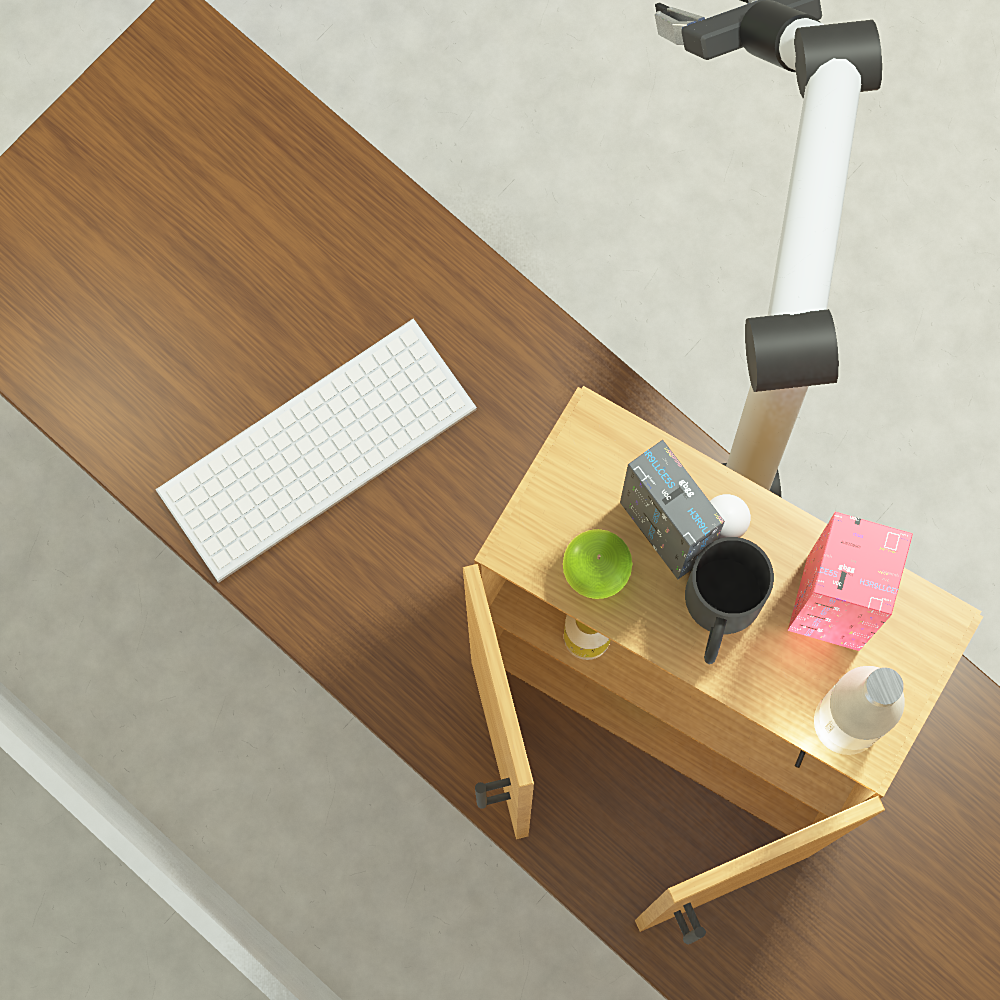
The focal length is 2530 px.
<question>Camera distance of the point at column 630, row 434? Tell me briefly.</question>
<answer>2.32 m.</answer>
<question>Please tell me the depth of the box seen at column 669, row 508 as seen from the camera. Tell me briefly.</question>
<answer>Looks like 2.15 m.</answer>
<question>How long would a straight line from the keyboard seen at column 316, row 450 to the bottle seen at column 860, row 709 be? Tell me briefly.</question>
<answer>Just about 0.99 m.</answer>
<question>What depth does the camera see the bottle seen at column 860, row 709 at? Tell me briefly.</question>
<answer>2.09 m or so.</answer>
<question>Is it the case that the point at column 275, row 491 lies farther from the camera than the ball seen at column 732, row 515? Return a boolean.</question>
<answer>true</answer>
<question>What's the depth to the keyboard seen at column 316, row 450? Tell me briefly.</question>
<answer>Somewhere near 2.91 m.</answer>
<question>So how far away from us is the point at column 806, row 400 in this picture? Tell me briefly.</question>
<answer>3.84 m from the camera.</answer>
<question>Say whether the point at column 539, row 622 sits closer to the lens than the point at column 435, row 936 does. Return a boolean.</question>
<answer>true</answer>
